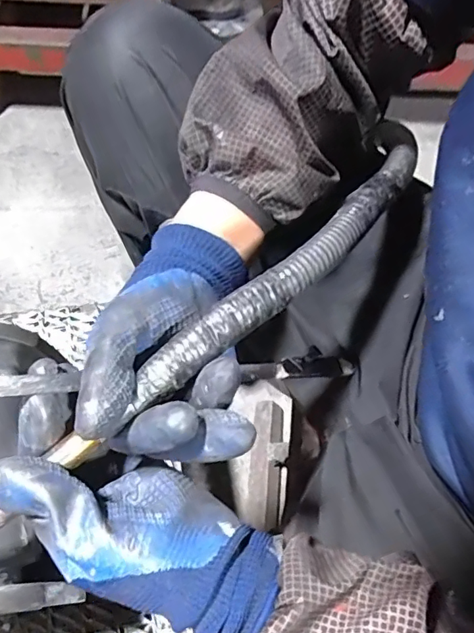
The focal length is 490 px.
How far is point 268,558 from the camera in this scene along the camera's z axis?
0.758ft

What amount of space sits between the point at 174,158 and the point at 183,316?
0.506ft

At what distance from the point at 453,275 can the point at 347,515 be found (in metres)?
0.167

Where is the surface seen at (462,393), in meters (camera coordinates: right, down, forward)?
(0.096, 0.036, 0.233)

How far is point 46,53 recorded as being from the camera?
35.93 inches

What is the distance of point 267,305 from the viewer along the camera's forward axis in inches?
10.23

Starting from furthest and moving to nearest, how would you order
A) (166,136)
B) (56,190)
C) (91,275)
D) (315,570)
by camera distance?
(56,190), (91,275), (166,136), (315,570)

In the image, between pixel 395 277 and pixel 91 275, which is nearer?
pixel 395 277

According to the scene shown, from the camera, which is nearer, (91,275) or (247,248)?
(247,248)

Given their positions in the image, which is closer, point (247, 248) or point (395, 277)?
point (247, 248)

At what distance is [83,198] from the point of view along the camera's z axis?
34.96 inches

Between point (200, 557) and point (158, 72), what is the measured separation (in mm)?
320

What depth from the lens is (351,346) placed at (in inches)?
14.58

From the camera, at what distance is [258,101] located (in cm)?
32.6

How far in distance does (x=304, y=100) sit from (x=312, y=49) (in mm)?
29

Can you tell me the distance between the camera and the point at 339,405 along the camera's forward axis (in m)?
0.369

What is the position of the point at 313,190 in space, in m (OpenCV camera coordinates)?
(0.043, -0.072, 0.328)

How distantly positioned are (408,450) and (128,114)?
0.983 feet

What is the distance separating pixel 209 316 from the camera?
0.831 ft

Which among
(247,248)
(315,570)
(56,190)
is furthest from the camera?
(56,190)

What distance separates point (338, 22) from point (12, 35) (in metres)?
0.805

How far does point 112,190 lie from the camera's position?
42.2cm

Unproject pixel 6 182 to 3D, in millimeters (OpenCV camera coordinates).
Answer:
(-424, -238, 885)
